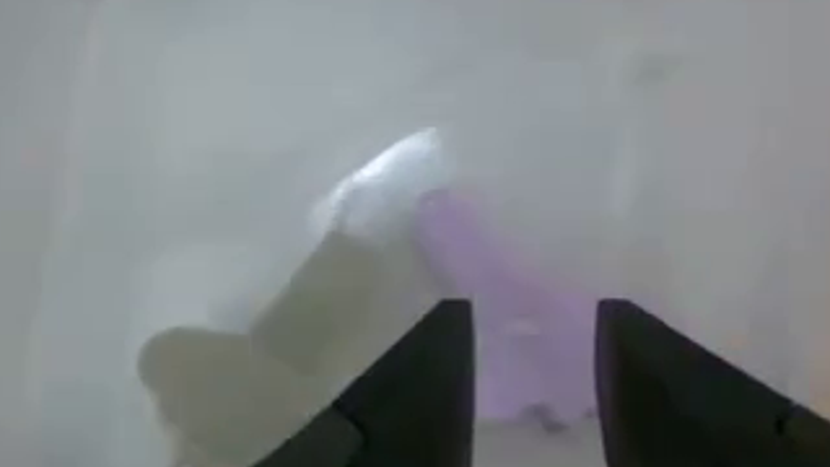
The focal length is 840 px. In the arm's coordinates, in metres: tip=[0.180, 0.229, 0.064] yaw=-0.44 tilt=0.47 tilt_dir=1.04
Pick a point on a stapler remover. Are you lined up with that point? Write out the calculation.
Stapler remover: at (470, 242)
Spot straight below the gripper: (493, 316)
Offset right in the picture ≈ -0.005 m
Offset up in the picture ≈ 0.017 m
Picture right, in the arm's axes = (cos(yaw), sin(yaw)) = (cos(-0.44), sin(-0.44)) = (0.905, -0.426)
Picture up, in the arm's axes = (-sin(yaw), cos(yaw)) = (0.426, 0.905)
Move = offset right · picture right + offset up · picture up = -0.005 · (0.905, -0.426) + 0.017 · (0.426, 0.905) = (0.003, 0.018) m
New position = tip + move = (0.180, 0.229) + (0.003, 0.018) = (0.183, 0.247) m
Length of the move = √(0.003² + 0.018²) = 0.018 m
Lined up (within 0.02 m)? 0.018 < 0.02, so yes
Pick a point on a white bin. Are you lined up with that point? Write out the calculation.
White bin: at (19, 234)
Spot straight below the gripper: (493, 316)
Offset right in the picture ≈ -0.100 m
Offset up in the picture ≈ 0.017 m
Picture right, in the arm's axes = (cos(yaw), sin(yaw)) = (cos(-0.44), sin(-0.44)) = (0.905, -0.426)
Picture up, in the arm's axes = (-sin(yaw), cos(yaw)) = (0.426, 0.905)
Move = offset right · picture right + offset up · picture up = -0.100 · (0.905, -0.426) + 0.017 · (0.426, 0.905) = (-0.083, 0.058) m
New position = tip + move = (0.180, 0.229) + (-0.083, 0.058) = (0.097, 0.287) m
Length of the move = √((-0.083)² + 0.058²) = 0.101 m
Lined up (within 0.02 m)? 0.101 ≥ 0.02, so no
